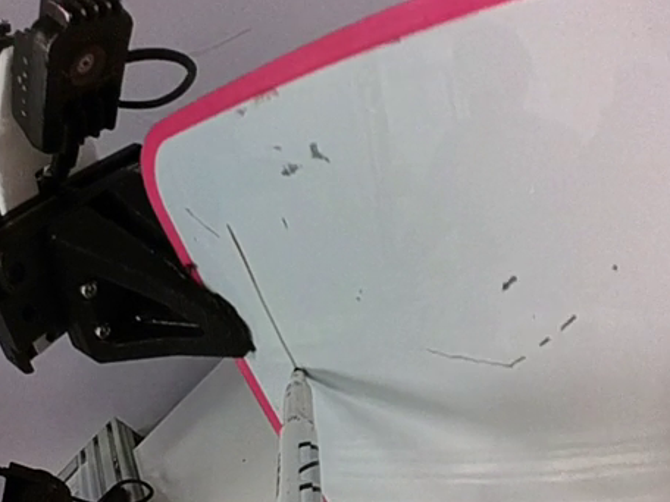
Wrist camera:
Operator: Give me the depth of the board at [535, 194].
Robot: 8.4 cm.
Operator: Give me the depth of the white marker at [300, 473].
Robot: 10.5 cm.
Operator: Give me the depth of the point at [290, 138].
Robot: 11.1 cm.
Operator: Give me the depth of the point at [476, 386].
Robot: 11.5 cm.
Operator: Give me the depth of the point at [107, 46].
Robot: 14.6 cm.
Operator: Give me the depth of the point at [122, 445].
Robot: 54.6 cm.
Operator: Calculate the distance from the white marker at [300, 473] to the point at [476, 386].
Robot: 4.6 cm.
